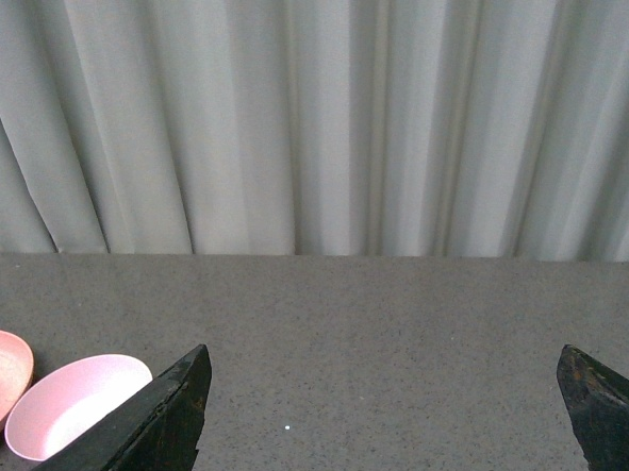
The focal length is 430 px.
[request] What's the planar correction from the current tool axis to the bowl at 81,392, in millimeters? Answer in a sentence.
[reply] For the TCP to aim directly at the bowl at 81,392, the required in-plane correction is 275 millimetres to the left and 264 millimetres down.
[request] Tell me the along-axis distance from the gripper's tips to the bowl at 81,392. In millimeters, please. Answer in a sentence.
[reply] To be level with the bowl at 81,392, the gripper must still advance 228 millimetres.
